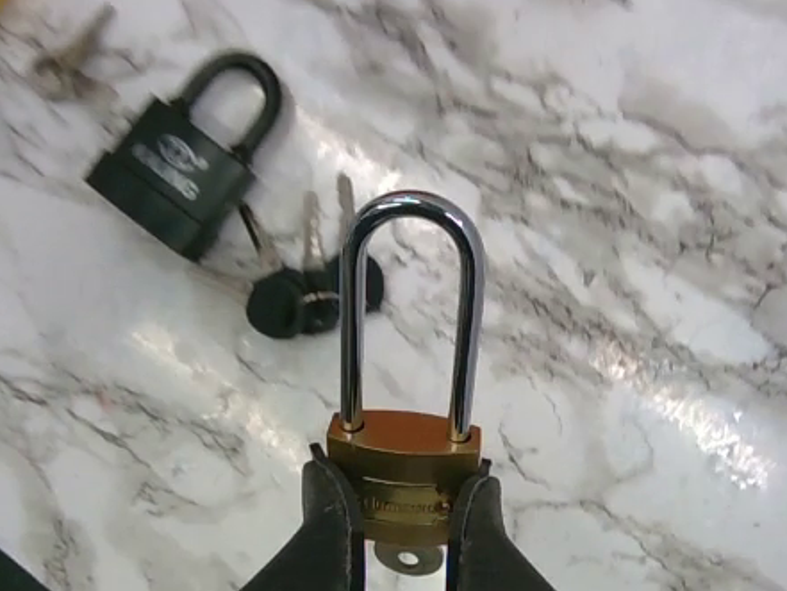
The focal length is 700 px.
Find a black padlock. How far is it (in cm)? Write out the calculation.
Location: (170, 177)
Opposite edges: (139, 222), (263, 61)
Span in pixels = √((263 − 139)² + (222 − 61)²) = 203 px
Actual span ≈ 8.8 cm
Distance = focal length × actual span / span in pixels = 700 × 8.8 / 203 = 30.3 cm
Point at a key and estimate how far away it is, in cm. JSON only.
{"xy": [59, 79], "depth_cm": 31.6}
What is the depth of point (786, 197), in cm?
30.2
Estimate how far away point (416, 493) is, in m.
0.130
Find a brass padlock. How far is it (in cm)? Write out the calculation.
Location: (407, 461)
Opposite edges: (341, 368), (473, 371)
Span in pixels = √((473 − 341)² + (371 − 368)²) = 132 px
Actual span ≈ 2.5 cm
Distance = focal length × actual span / span in pixels = 700 × 2.5 / 132 = 13.3 cm
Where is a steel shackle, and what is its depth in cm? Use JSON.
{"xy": [400, 204], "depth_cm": 11.5}
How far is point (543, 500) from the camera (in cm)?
31.7
